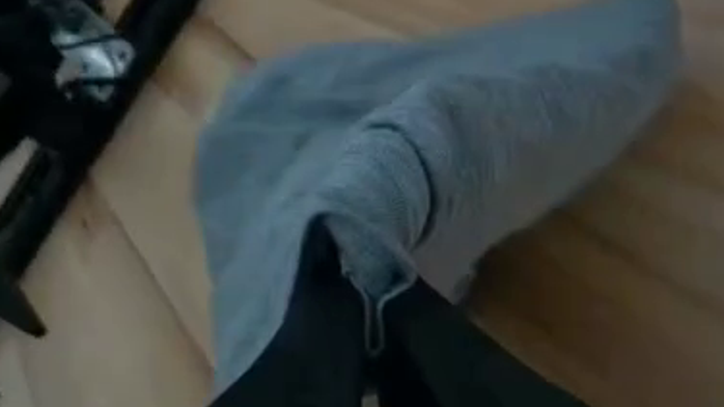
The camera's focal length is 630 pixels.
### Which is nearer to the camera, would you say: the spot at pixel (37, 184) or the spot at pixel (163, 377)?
spot at pixel (163, 377)

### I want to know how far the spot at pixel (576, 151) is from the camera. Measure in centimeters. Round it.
20

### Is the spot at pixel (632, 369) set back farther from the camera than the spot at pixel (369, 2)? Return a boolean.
False

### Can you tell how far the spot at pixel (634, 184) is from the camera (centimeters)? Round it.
24

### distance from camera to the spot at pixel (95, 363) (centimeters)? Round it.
41

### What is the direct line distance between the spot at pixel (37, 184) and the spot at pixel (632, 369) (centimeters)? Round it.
47

